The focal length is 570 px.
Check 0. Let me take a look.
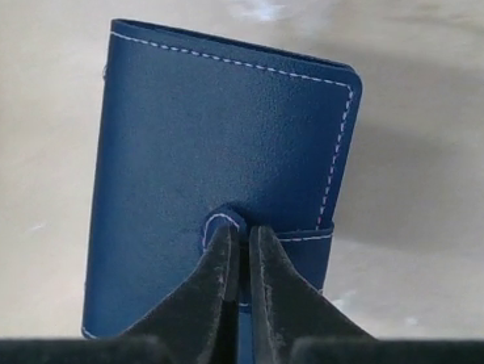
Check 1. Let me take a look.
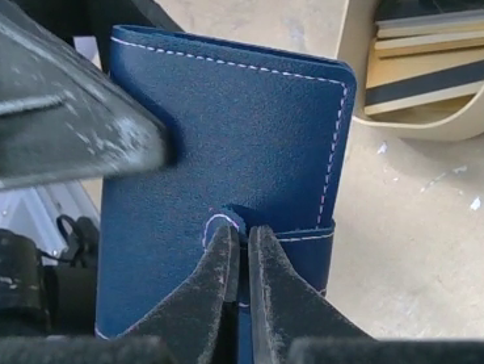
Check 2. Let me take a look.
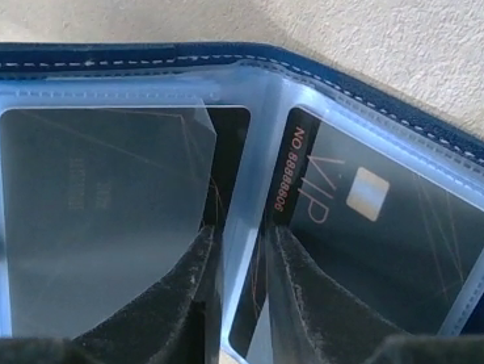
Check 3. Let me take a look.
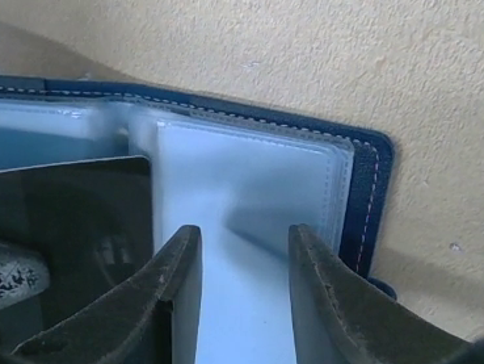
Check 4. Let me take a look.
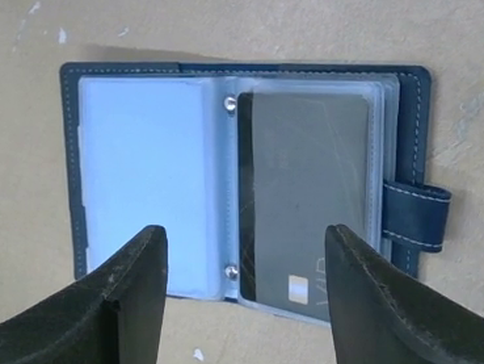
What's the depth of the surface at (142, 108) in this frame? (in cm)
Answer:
~24.1 centimeters
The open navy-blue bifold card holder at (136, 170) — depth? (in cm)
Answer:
~24.9 centimeters
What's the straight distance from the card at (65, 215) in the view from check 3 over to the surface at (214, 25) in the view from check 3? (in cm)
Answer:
~6.7 centimeters
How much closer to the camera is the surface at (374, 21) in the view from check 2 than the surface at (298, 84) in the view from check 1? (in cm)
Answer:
2.3 centimeters
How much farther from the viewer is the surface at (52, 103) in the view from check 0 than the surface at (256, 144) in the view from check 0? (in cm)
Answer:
~11.9 centimeters
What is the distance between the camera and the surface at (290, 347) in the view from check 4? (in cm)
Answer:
~24.7 centimeters
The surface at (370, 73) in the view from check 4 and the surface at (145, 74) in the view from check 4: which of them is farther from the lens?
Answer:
the surface at (145, 74) in the view from check 4
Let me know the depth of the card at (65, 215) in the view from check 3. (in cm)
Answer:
~16.2 centimeters
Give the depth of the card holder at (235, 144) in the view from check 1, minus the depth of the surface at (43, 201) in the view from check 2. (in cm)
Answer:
2.5 centimeters
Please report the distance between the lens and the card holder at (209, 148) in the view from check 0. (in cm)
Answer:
~15.6 centimeters
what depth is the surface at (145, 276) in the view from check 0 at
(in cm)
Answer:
~17.3 centimeters
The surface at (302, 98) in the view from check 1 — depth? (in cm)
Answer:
~14.6 centimeters
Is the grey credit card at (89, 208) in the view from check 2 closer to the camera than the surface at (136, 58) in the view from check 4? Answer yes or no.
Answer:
yes
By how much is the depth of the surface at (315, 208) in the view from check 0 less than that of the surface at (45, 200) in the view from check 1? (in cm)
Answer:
51.0 centimeters
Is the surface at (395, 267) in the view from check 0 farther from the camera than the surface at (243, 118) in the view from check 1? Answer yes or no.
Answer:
yes
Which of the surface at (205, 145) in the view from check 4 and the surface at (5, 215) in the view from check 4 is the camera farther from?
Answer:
the surface at (5, 215) in the view from check 4
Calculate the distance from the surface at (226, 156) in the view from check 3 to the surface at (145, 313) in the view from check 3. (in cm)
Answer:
~7.4 centimeters
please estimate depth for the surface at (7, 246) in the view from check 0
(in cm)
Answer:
~29.2 centimeters
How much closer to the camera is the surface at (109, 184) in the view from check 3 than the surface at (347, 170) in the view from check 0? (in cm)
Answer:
7.3 centimeters
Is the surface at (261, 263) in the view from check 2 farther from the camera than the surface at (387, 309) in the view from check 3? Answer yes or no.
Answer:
yes
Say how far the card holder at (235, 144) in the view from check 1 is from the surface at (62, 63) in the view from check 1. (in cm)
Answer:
~5.4 centimeters
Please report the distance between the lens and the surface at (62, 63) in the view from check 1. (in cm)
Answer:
~15.9 centimeters
